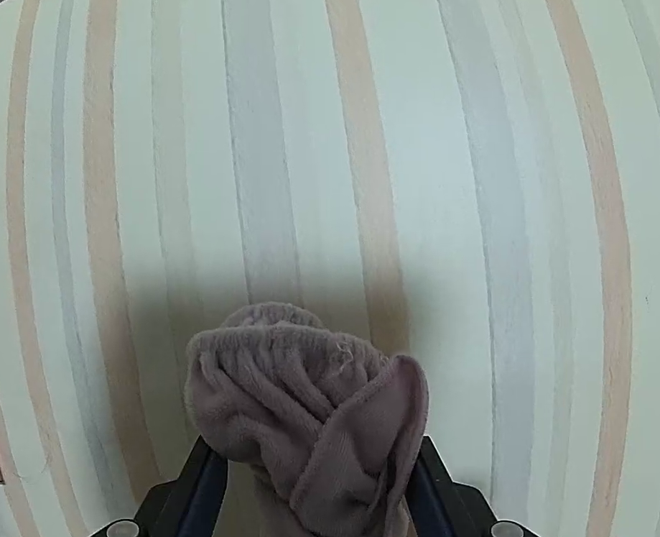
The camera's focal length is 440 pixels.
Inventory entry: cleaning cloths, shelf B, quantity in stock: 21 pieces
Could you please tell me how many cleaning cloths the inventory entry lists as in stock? The entry lists 21 pieces in stock.
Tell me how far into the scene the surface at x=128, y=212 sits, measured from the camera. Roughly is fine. 147 millimeters.
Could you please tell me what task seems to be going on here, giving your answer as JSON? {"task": "gripping and holding a piece of soft fabric", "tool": "two-fingered gripper"}
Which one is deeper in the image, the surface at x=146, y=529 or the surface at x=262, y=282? The surface at x=262, y=282.
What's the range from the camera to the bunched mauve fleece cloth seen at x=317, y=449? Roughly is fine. 82 millimeters.
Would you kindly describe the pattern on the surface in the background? It has stripes in soft peach and grey tones on a pale background.
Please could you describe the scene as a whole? A gripper with two dark fingers is holding a bunched-up piece of soft, mauve fabric at the bottom of the view. Behind it is a pale surface with peach and grey stripes, and a soft shadow falls around the fabric.
